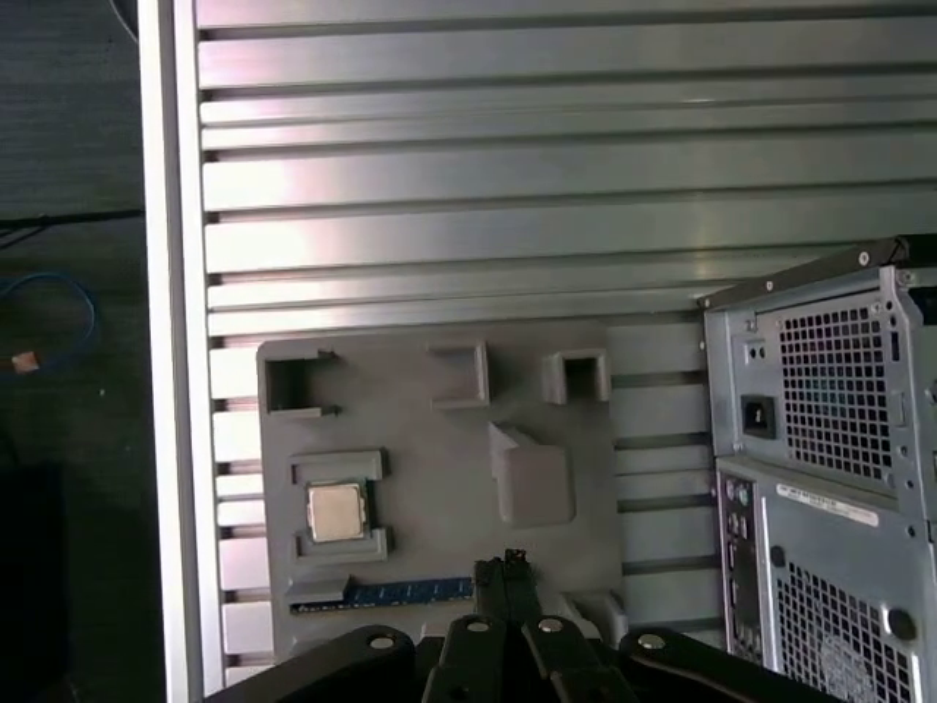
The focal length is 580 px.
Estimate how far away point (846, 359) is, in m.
0.259
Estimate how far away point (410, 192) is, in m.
0.373
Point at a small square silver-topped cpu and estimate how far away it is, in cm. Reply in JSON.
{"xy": [337, 506], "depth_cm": 34.4}
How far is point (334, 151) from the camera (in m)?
0.372
